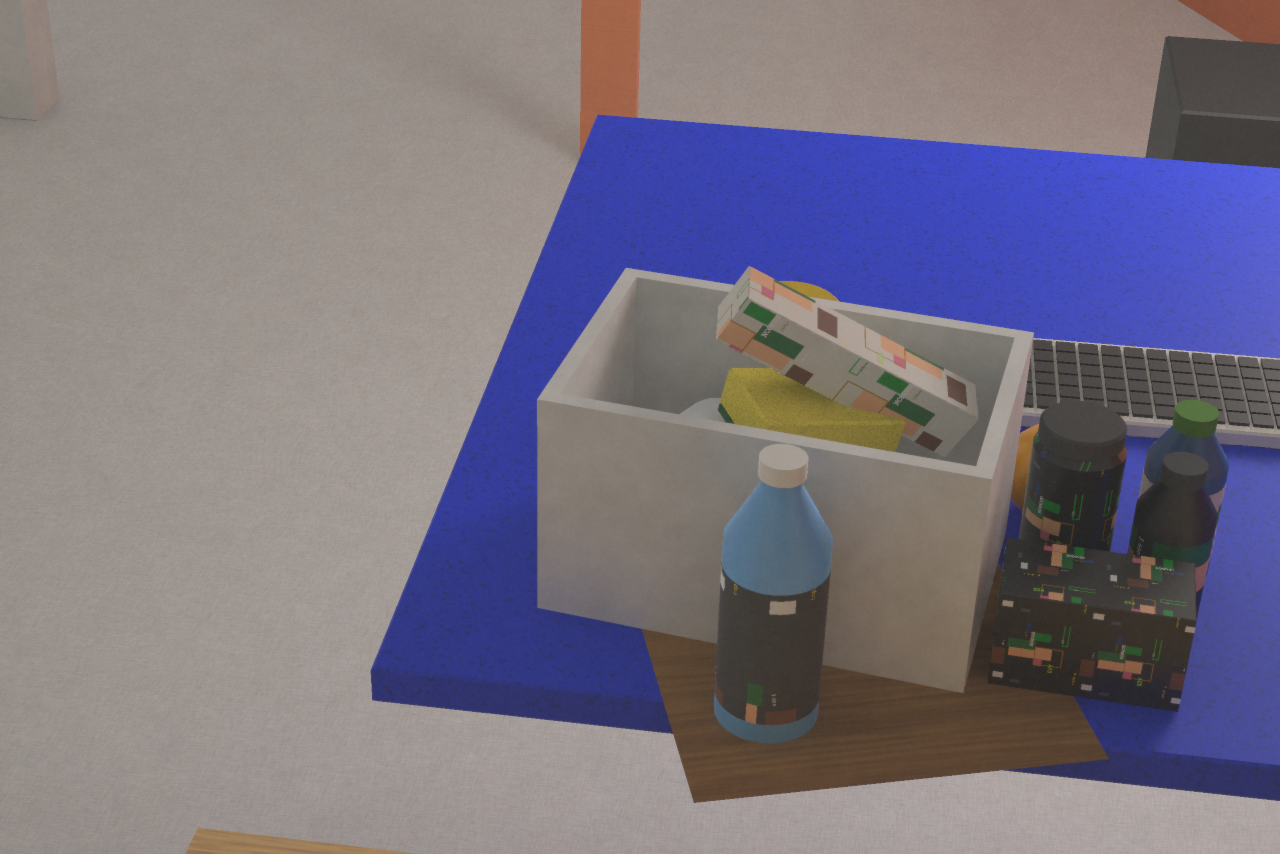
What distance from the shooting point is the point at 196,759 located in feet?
8.515

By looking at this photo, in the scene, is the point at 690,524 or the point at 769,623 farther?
the point at 690,524

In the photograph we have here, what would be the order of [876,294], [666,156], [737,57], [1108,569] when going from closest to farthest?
[1108,569]
[876,294]
[666,156]
[737,57]

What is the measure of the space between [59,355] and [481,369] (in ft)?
2.297

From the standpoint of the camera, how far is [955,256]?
76.35 inches

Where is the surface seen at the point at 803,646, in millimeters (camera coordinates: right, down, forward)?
(102, 138, 1304)

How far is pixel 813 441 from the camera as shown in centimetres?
133.1

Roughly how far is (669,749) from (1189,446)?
4.252ft

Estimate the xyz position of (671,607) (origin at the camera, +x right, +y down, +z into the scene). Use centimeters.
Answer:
(2.2, 12.3, 142.2)

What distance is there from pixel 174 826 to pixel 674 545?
130.3cm

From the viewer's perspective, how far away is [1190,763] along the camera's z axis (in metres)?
1.339

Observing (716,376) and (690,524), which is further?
(716,376)

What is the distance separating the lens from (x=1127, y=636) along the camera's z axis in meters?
1.352

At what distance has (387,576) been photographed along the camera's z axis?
2.937 metres

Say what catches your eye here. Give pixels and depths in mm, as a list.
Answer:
- bottle [773,605]: 1281 mm
- box [845,360]: 1399 mm

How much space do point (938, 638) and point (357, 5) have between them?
3.783m

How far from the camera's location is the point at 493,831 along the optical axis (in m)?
2.497

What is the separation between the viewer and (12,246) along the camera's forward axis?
377.9cm
